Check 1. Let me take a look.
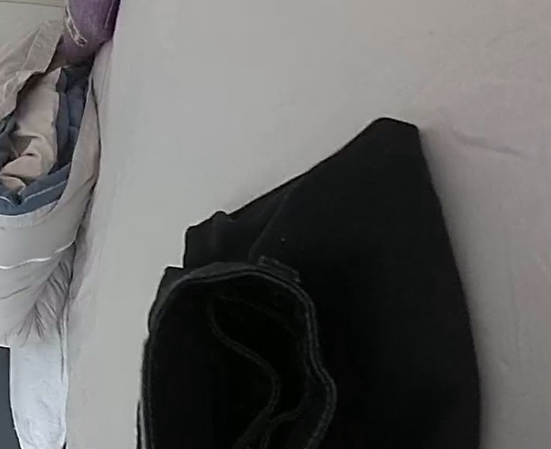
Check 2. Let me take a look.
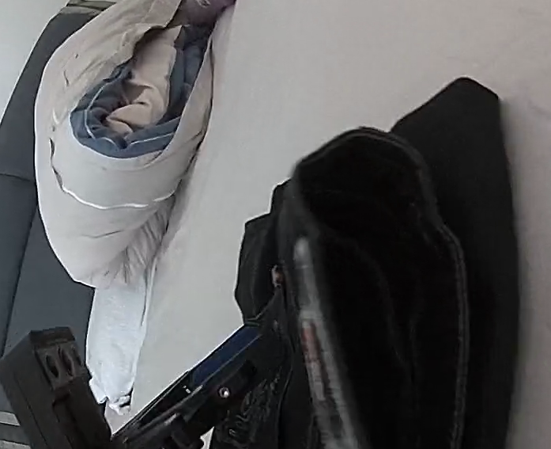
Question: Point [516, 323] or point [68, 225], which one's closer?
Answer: Point [516, 323]

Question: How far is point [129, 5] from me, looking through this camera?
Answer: 122.6 cm

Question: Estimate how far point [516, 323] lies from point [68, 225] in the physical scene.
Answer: 100.9 cm

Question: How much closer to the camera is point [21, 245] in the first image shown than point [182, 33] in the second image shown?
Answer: 32.6 cm

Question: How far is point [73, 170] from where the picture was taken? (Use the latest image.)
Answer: 91.6 cm

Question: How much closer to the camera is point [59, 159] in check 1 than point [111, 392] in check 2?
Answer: 25.7 cm

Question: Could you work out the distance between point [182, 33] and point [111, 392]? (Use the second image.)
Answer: 96.5 cm

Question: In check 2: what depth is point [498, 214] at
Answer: 15.3 cm

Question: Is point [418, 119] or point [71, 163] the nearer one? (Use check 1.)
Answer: Point [418, 119]

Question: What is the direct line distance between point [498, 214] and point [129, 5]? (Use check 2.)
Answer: 131.9 cm

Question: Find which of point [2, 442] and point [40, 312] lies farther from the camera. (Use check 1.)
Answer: Point [2, 442]

